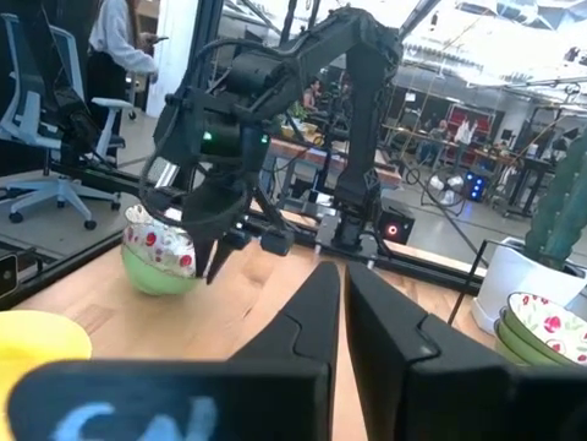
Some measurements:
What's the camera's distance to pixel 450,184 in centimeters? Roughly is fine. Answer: Looking through the camera, pixel 450,184 is about 465 centimeters away.
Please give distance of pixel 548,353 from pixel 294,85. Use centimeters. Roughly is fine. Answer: Pixel 294,85 lies at a distance from pixel 548,353 of about 37 centimeters.
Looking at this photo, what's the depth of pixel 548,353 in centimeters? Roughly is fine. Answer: The camera is separated from pixel 548,353 by 36 centimeters.
